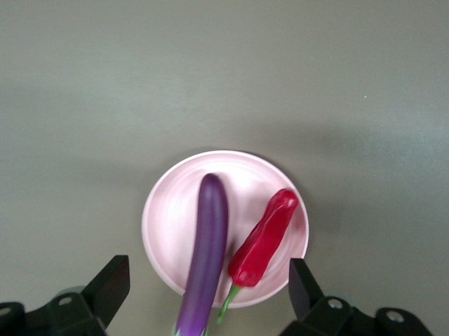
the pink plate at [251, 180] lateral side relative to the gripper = right
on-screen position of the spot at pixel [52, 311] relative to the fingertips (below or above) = below
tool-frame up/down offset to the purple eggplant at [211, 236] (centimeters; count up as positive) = -2.3
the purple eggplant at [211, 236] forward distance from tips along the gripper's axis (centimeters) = 13.7
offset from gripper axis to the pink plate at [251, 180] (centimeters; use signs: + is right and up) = (4.0, 3.7)
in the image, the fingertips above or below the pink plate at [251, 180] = below
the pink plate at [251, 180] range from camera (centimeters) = 32.6
